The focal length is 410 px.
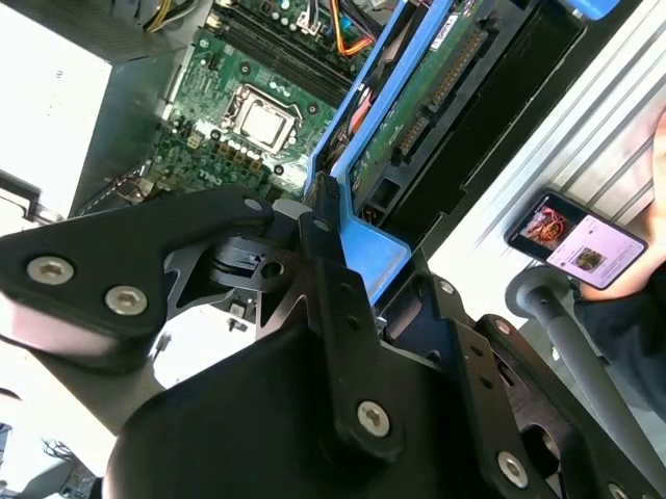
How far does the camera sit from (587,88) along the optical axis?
0.412m

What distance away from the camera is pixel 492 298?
1.789ft

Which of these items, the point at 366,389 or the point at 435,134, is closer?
the point at 366,389

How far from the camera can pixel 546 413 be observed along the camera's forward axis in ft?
0.317

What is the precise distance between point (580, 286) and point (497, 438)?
554 mm

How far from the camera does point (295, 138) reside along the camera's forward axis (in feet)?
1.398

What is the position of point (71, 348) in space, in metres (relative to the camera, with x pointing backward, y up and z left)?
(-0.062, -0.016, 0.040)

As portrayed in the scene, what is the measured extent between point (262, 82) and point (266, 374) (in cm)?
38.4

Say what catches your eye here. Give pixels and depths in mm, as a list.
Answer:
- disk (423,94): 128 mm

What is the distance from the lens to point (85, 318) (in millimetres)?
61

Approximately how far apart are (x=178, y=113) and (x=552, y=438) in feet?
1.397

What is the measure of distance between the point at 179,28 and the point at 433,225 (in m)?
0.367

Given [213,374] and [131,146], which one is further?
[131,146]

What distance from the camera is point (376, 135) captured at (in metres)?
0.152

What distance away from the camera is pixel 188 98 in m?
0.411

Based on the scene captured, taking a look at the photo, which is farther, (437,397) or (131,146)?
(131,146)

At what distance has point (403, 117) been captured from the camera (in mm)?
134

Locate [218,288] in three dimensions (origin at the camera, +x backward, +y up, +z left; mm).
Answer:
(-105, -11, 29)
